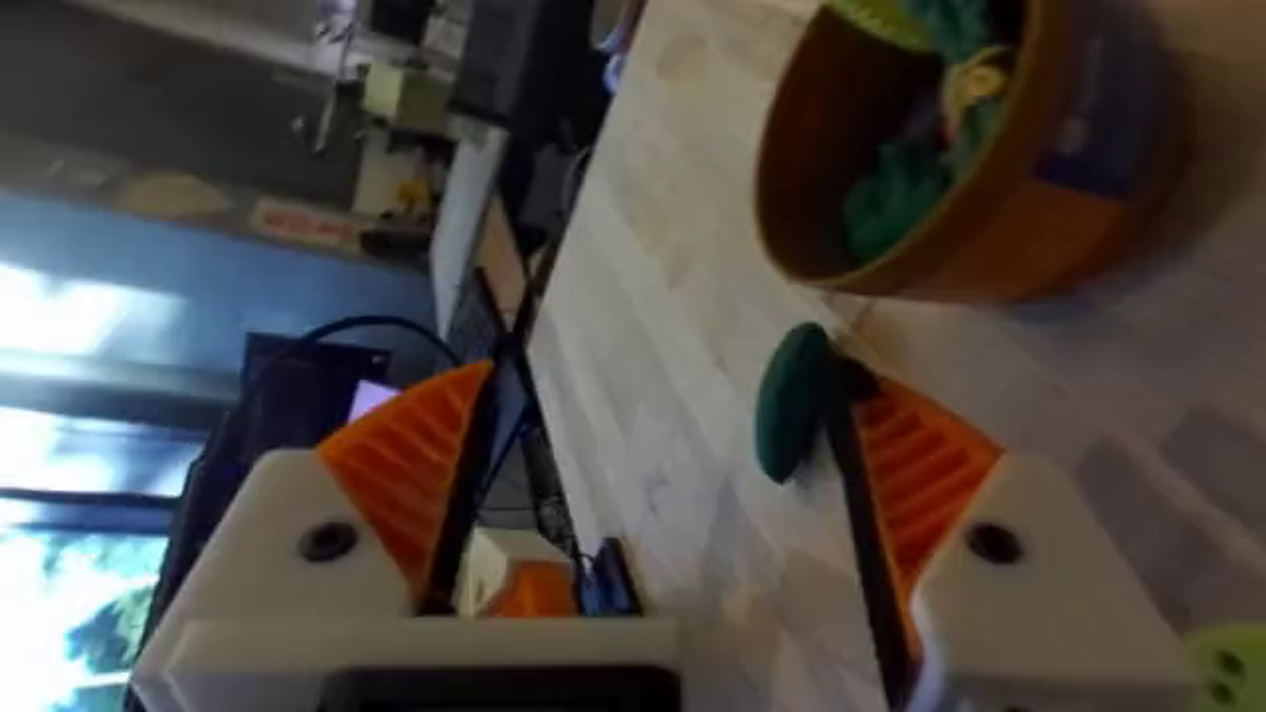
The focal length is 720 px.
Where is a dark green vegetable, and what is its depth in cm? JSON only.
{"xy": [796, 396], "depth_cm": 39.5}
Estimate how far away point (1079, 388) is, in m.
0.272
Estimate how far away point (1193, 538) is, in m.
0.229
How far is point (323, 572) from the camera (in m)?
0.127
